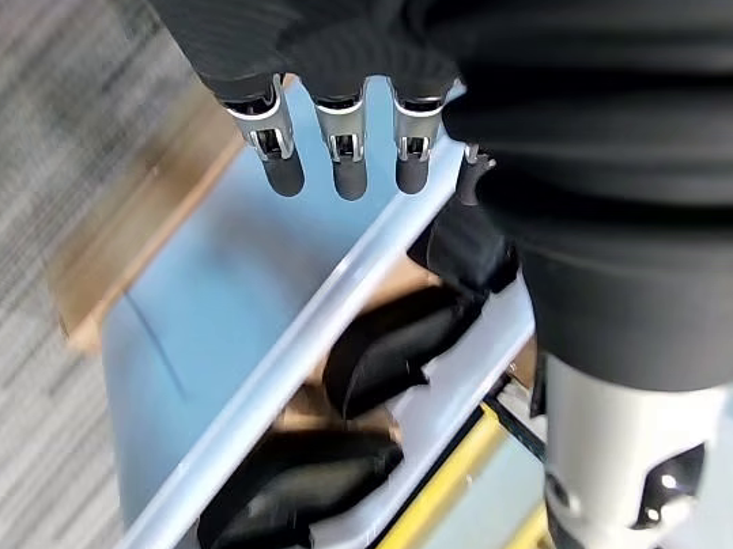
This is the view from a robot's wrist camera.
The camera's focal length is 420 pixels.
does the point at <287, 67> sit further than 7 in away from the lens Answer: No.
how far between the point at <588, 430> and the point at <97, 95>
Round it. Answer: That's roughly 62 cm.
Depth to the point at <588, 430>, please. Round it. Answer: It's roughly 8 cm from the lens.
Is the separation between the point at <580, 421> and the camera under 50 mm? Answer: No.
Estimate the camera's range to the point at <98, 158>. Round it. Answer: Depth: 55 cm.
